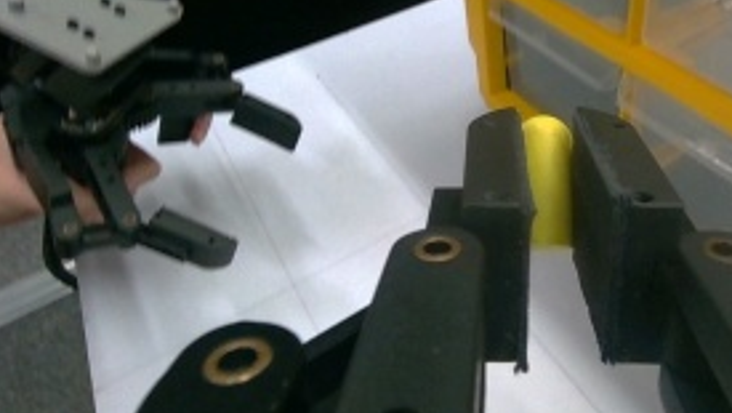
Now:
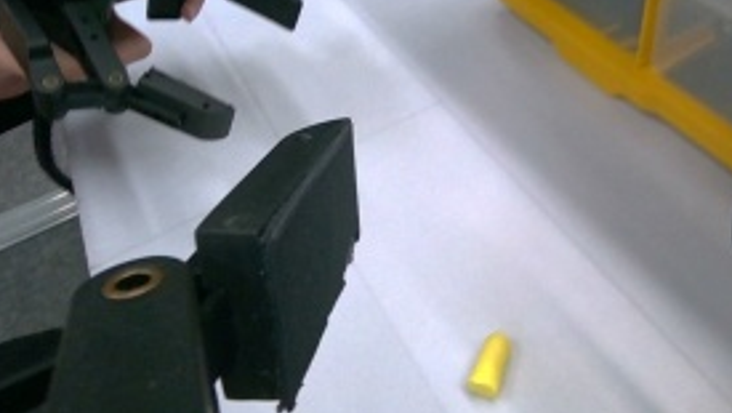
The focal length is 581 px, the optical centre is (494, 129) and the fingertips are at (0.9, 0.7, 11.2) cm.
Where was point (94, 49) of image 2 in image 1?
[110, 191]
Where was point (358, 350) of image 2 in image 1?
out of view
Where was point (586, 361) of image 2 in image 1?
out of view
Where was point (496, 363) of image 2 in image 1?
out of view
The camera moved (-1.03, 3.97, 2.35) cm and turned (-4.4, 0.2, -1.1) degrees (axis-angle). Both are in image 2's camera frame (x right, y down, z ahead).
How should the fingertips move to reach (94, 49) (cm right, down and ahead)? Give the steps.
Same point in image 1: (110, 191)
Lens distortion: small
Without the rotation = (110, 191) rotated by (4.4, -0.2, 1.1) degrees = (108, 139)
Parallax in y = 139 - 49 = 90 px
Pixels from centre = 139 - 129 = 10 px
Depth = (focal length * move down - pixels from centre * move ahead) / parallax = (581 * 3.97 - 10 * 2.35) / 90 = (2306.57 - 23.5) / 90 = 2283.07 / 90 = 25.4 cm
Right of the camera: about -17.7 cm
Down from the camera: about -3.6 cm
Offset = (right, down, depth) - fingertips = (-17.7, -3.6, 25.4) - (0.9, 0.7, 11.2) = (-18.6, -4.3, 14.2) cm
Would closing now pinch that exact spot? no
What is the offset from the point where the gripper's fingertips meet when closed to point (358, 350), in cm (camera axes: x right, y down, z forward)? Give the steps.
Same point in image 1: out of view, so can't triangulate
Depth: about 24.5 cm
Right of the camera = (x - centre x) * depth / focal length = (358 - 494) * 24.5 / 581 = -5.7 cm
Down from the camera = (y - centre y) * depth / focal length = (350 - 129) * 24.5 / 581 = 9.3 cm
Offset = (right, down, depth) - fingertips = (-5.7, 9.3, 24.5) - (0.9, 0.7, 11.2) = (-6.6, 8.6, 13.3) cm
Would closing now pinch that exact spot? no
